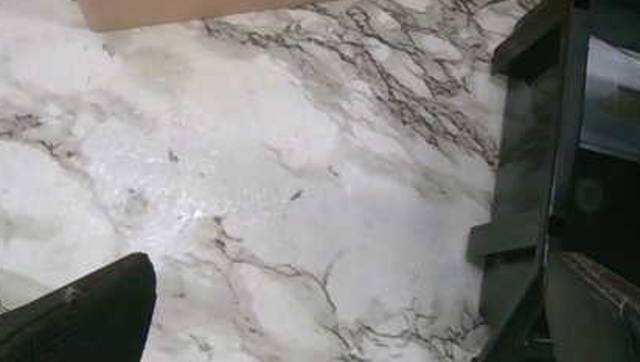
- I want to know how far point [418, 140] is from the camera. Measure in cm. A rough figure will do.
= 32
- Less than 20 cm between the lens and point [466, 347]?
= no
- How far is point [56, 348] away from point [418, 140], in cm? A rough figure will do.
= 23
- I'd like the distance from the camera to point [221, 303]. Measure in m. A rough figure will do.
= 0.29
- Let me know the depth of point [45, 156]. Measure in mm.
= 288
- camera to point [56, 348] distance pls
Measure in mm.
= 107
